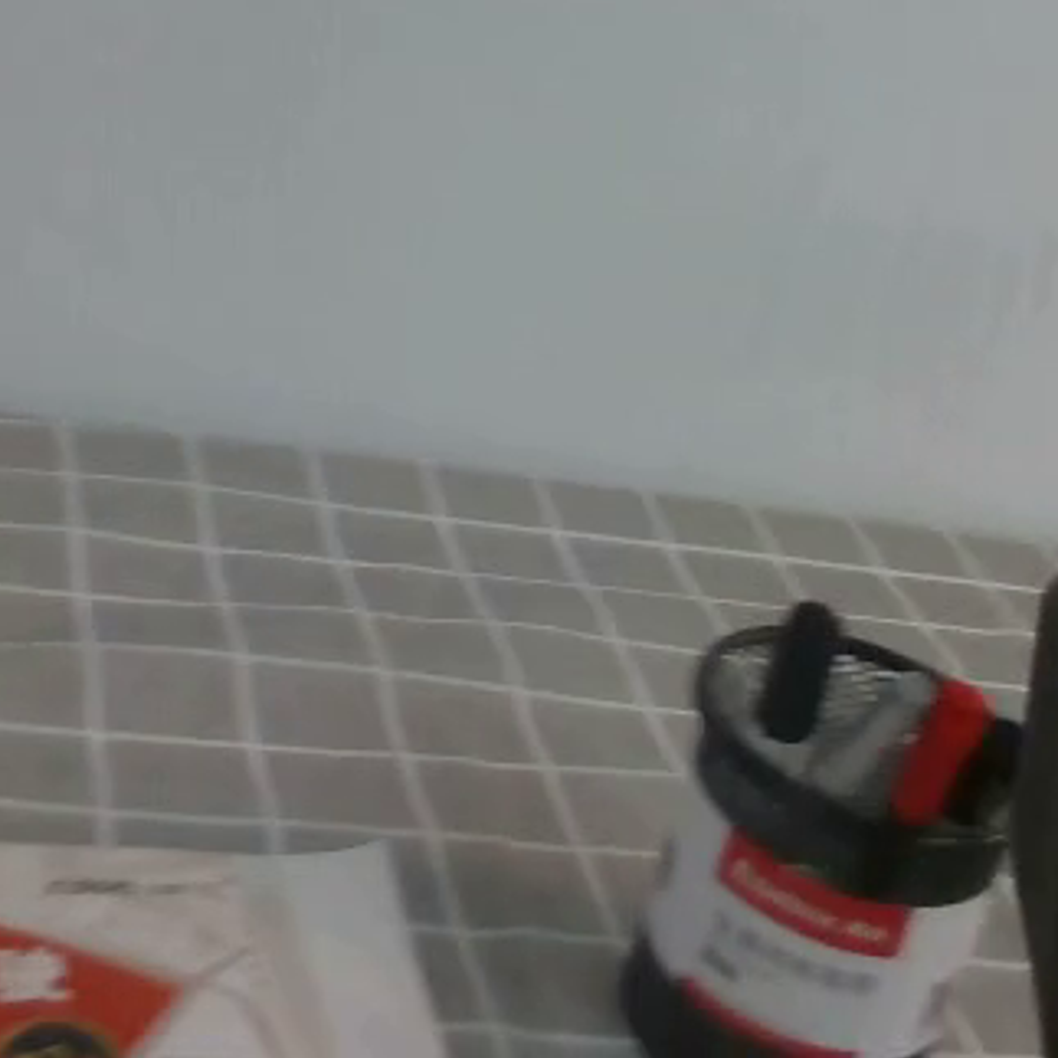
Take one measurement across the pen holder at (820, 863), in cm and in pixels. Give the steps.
Actual size: about 7.7 cm
Opposite edges: (677, 830), (983, 905)
Apparent size = sqrt((983 - 677)^2 + (905 - 830)^2) = 315 px
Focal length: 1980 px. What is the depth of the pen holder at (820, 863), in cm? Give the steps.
Distance = focal length * actual size / apparent size = 1980 * 7.7 / 315 = 48.4 cm
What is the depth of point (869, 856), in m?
0.477
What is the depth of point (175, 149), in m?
0.740
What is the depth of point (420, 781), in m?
0.617
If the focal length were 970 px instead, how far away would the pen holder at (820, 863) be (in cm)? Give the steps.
Distance = focal length * actual size / apparent size = 970 * 7.7 / 315 = 23.7 cm
